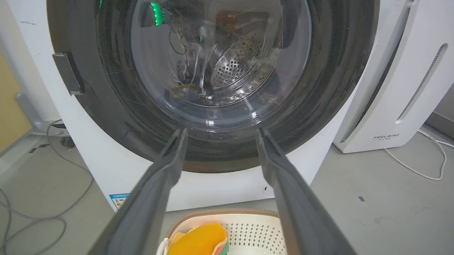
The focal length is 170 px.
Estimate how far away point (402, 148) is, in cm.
82.2
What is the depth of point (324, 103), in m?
0.339
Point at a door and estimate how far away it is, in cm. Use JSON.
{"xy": [319, 89], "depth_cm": 32.8}
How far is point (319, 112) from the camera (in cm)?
34.9
